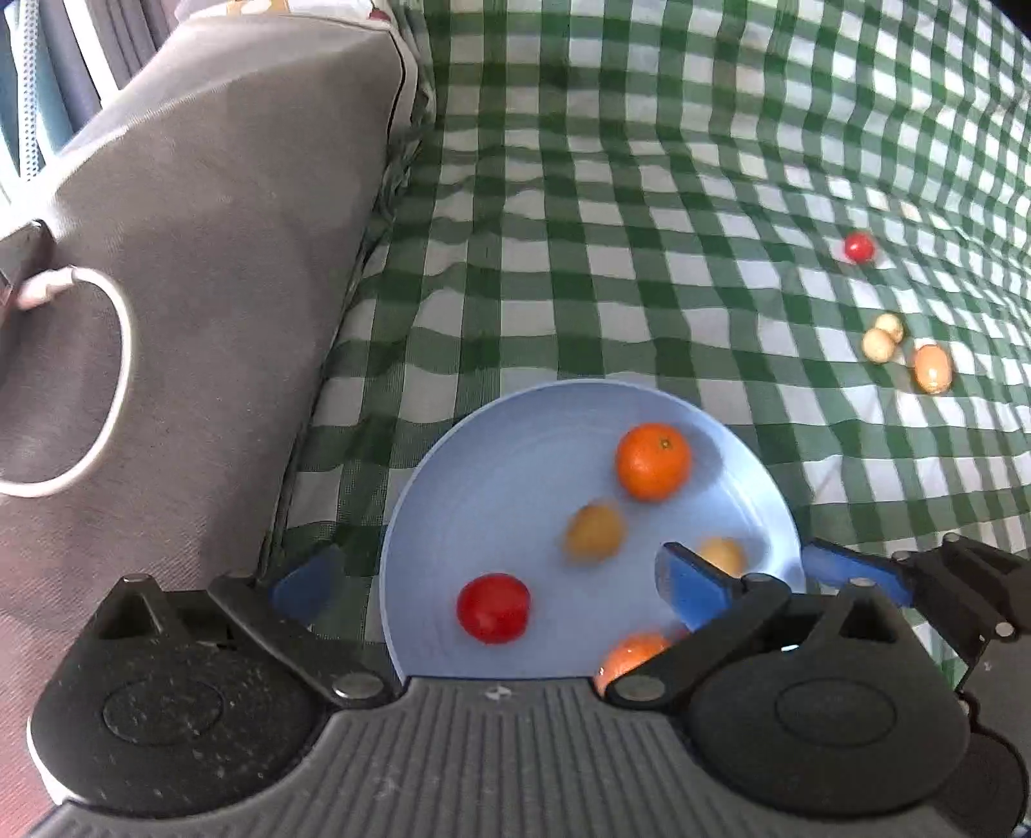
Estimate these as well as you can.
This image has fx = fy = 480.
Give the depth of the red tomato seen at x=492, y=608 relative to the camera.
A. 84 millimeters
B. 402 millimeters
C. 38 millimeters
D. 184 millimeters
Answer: D. 184 millimeters
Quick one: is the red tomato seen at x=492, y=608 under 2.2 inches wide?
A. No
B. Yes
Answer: B. Yes
